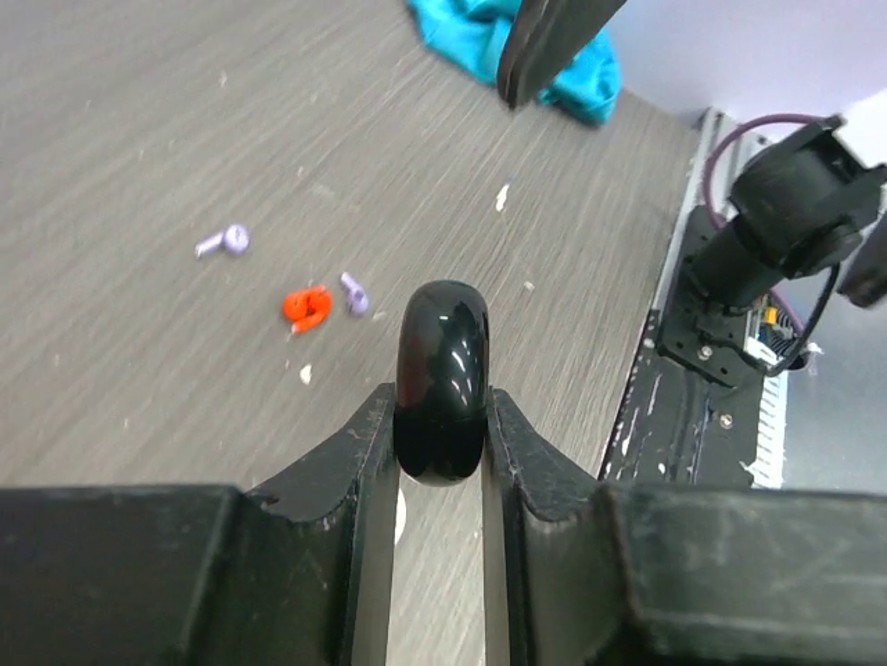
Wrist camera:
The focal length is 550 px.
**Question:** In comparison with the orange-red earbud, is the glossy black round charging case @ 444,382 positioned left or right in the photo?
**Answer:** right

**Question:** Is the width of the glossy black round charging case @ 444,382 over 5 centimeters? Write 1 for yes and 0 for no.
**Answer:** 0

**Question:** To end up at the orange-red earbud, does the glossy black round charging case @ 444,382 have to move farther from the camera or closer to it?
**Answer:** farther

